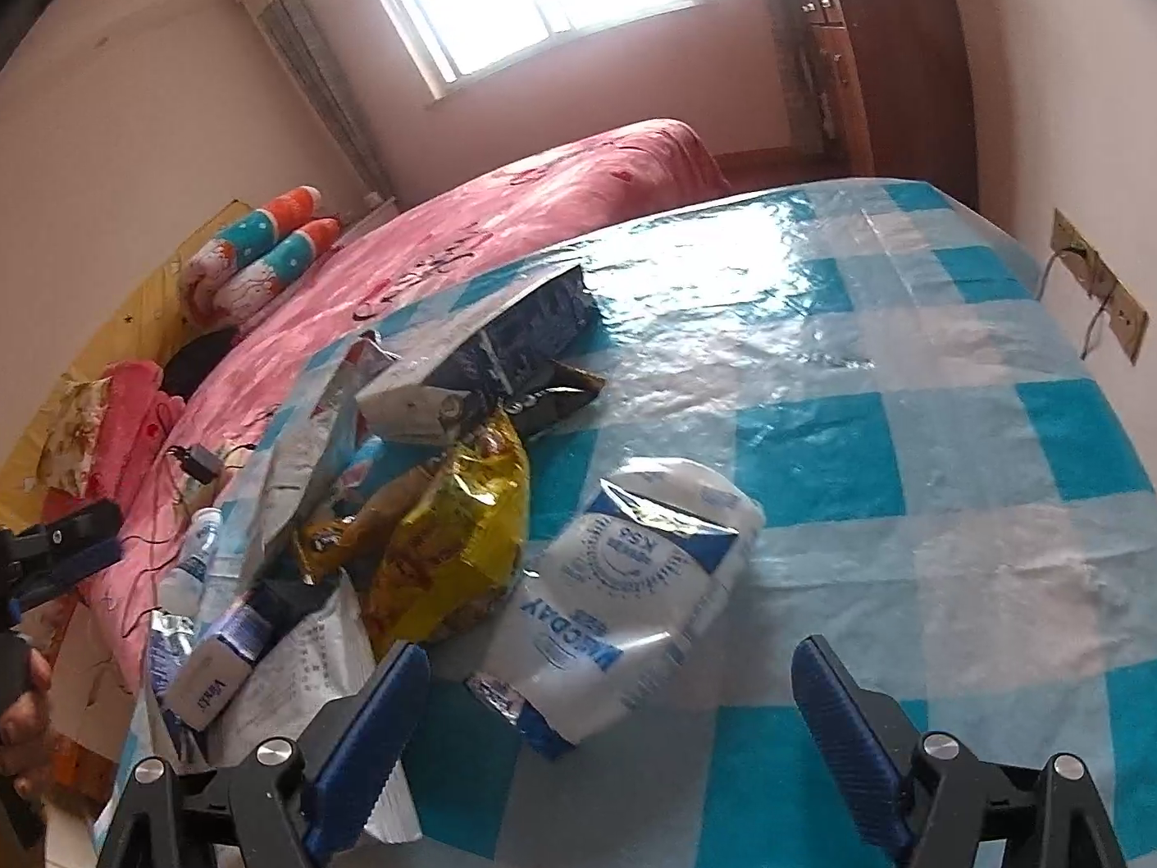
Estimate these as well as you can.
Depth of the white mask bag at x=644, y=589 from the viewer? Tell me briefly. About 13.2cm from the camera.
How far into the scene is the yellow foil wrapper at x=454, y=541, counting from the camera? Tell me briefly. 15.1cm from the camera.
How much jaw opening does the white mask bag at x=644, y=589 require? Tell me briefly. My estimate is 5.0cm.
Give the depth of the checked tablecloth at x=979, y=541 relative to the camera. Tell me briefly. It's roughly 12.7cm from the lens.
